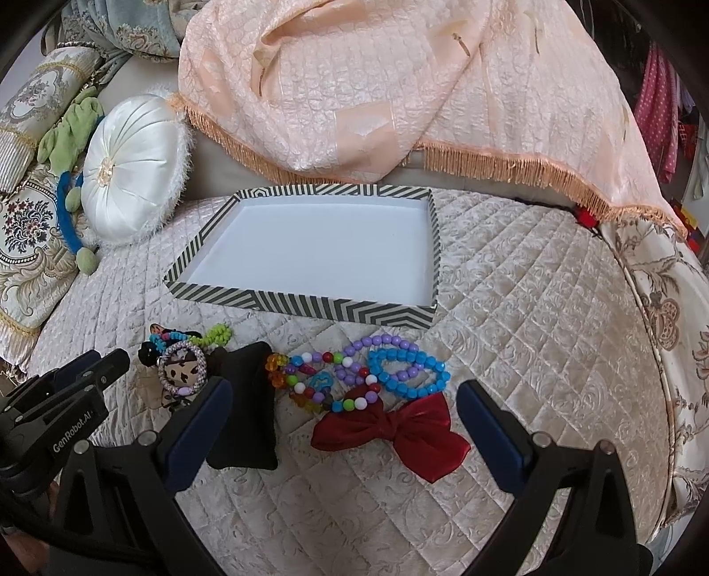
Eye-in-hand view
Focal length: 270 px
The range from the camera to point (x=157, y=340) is 23 cm.
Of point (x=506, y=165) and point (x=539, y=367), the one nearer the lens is point (x=539, y=367).
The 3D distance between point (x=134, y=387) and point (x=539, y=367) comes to 43 cm.
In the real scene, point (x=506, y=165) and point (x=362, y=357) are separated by 39 cm, point to point.
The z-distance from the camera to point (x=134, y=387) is 23 cm.
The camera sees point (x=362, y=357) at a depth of 24 cm.
